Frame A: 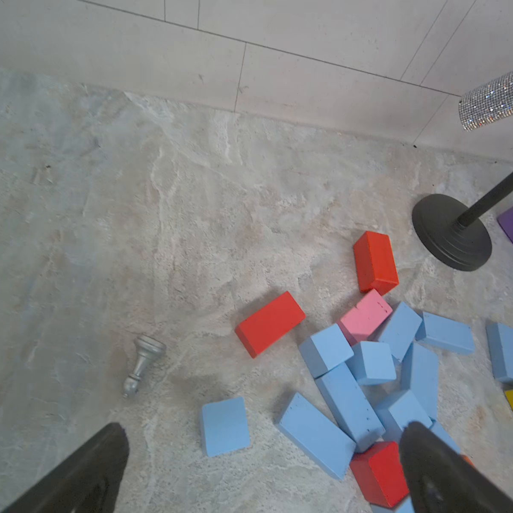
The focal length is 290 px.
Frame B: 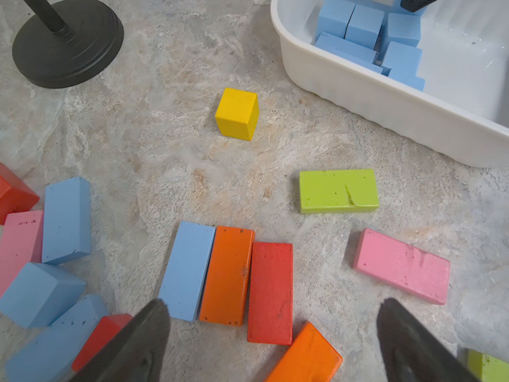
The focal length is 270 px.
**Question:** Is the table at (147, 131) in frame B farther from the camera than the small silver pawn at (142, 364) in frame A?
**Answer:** Yes.

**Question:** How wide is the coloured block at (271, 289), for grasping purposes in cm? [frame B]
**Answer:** Around 2.9 centimetres.

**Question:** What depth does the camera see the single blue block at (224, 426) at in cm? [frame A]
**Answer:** Around 18.7 centimetres.

